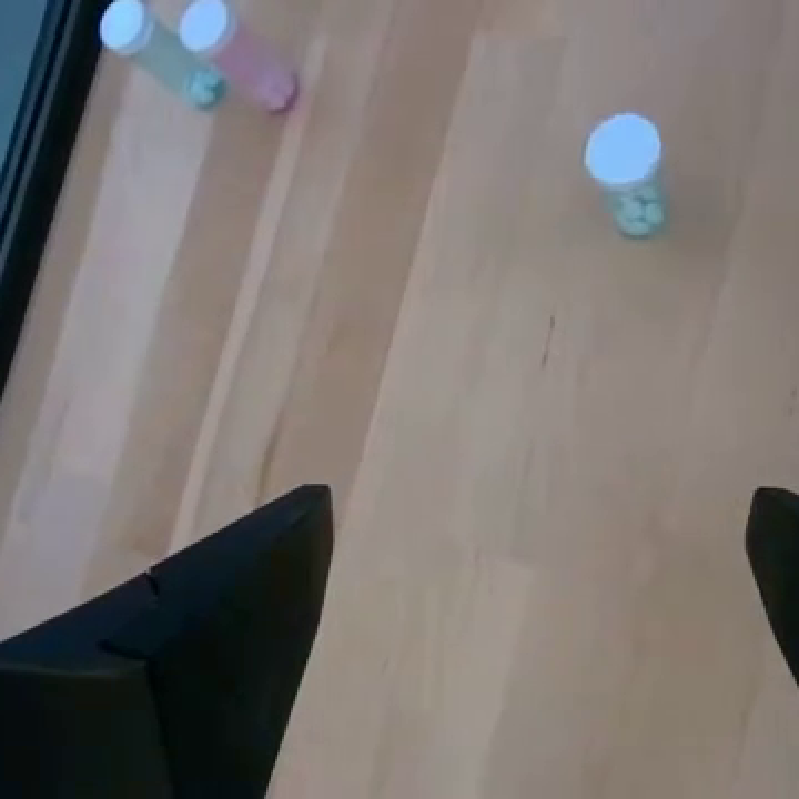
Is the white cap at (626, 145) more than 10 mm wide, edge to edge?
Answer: Yep.
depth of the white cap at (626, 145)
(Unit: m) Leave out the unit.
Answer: 0.255
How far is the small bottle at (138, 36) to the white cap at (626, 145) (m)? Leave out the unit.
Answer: 0.246
